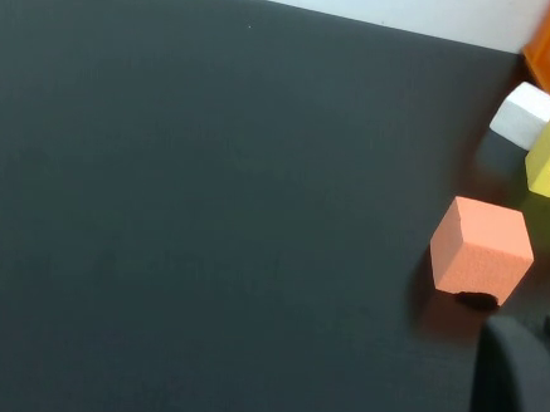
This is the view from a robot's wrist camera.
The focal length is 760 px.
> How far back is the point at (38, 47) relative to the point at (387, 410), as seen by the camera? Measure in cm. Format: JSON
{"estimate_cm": 12.6}
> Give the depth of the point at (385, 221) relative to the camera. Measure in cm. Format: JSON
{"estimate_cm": 43.1}
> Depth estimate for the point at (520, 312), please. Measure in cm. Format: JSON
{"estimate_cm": 40.9}
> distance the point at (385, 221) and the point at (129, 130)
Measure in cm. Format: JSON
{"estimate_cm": 15.4}
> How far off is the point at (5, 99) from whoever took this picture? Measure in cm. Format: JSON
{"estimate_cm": 41.9}
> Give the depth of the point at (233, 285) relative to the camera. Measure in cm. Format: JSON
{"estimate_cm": 36.5}
